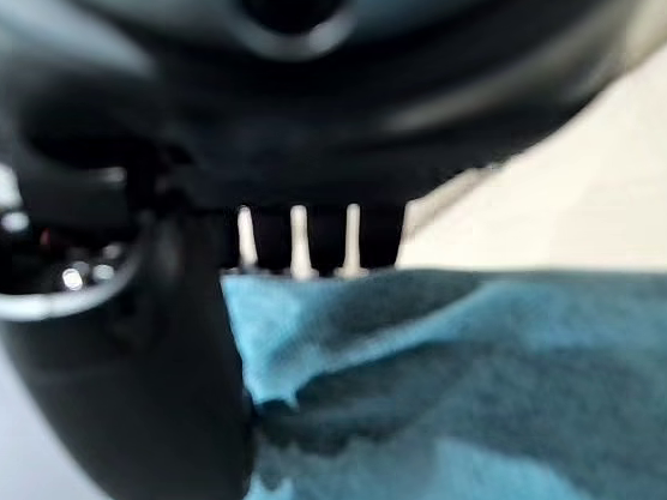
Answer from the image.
Q: Which is the more faraway one, the spot at pixel (x=244, y=462) or the spot at pixel (x=515, y=276)?
A: I think the spot at pixel (x=515, y=276).
Q: What's the distance from my viewpoint to the spot at pixel (x=360, y=2)? Round it.
A: About 4 cm.
Q: In this image, which is closer: the spot at pixel (x=302, y=422) or the spot at pixel (x=113, y=416)?
A: That's the spot at pixel (x=113, y=416).
